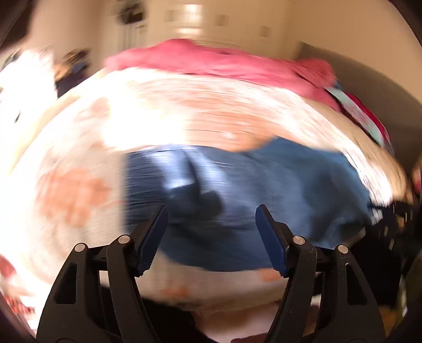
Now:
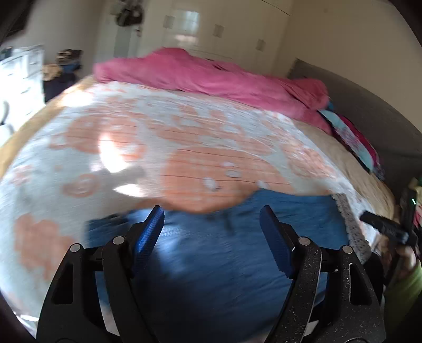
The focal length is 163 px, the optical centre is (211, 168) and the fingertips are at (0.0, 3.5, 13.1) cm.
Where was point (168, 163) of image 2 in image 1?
[190, 121]
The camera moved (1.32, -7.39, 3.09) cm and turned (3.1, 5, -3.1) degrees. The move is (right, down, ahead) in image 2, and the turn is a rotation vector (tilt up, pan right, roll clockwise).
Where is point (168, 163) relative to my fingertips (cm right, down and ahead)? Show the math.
In image 1: (190, 121)
Lens distortion: small
With the camera's turn undone = (190, 121) rotated by (-3.1, -5, 3.1) degrees = (178, 128)
Parallax in y = 128 − 163 = -35 px
Pixels from centre = 128 − 168 = -40 px
Depth = (focal length × move down − pixels from centre × move ahead) ÷ parallax = (163 × (-7.39) − (-40) × 3.09) ÷ (-35) = (-1204.57 − (-123.6)) ÷ (-35) = -1080.97 ÷ (-35) = 30.9 cm
Right of the camera ≈ -8.3 cm
Down from the camera ≈ -1.0 cm
From the fingertips = (right, down, depth) − fingertips = (-8.3, -1.0, 30.9) − (0.0, 3.5, 13.1) = (-8.3, -4.5, 17.8) cm
Between the fingers? no
